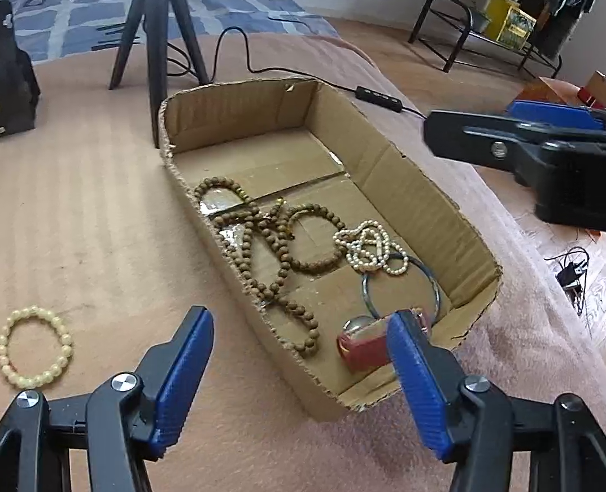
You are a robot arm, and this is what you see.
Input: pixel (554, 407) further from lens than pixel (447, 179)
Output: no
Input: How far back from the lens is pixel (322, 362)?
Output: 21.9 centimeters or so.
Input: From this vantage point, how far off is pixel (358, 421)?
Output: It's 20.8 centimeters away.
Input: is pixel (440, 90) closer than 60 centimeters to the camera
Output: no
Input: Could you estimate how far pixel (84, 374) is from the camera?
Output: Somewhere near 17.6 centimeters.
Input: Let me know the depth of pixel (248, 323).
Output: 22.8 centimeters from the camera.
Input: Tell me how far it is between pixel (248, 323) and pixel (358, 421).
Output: ~9.9 centimeters
